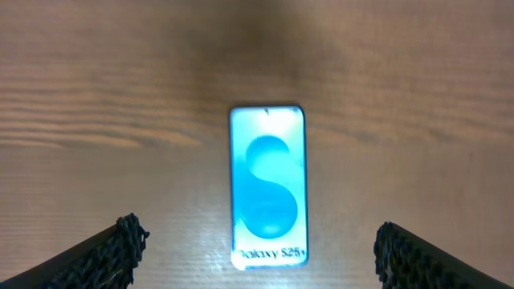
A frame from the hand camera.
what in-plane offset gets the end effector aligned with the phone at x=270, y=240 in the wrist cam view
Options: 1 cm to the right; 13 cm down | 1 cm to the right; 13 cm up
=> 1 cm to the right; 13 cm down
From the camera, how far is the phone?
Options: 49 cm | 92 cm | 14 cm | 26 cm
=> 26 cm
